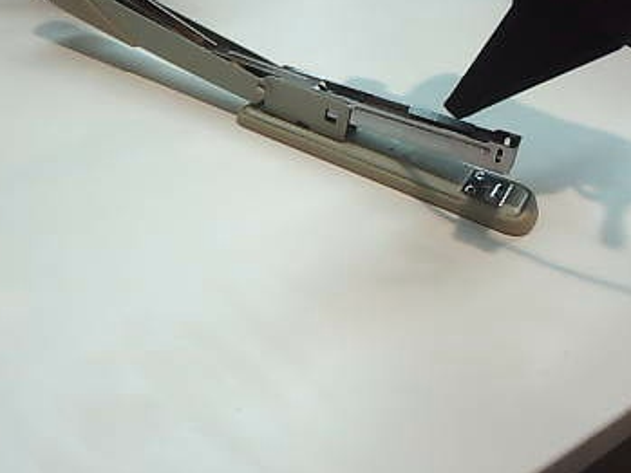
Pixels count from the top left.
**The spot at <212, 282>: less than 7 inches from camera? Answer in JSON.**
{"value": false}

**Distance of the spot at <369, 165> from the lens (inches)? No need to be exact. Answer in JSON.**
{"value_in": 16}

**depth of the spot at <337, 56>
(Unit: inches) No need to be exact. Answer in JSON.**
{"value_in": 21}

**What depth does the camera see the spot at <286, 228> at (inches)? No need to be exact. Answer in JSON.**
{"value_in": 15}

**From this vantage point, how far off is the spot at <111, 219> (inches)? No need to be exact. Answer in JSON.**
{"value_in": 14}

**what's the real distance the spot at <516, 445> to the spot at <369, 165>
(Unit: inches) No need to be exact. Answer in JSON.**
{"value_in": 7}

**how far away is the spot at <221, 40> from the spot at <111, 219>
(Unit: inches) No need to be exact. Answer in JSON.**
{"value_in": 5}

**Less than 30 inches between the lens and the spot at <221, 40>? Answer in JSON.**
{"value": true}

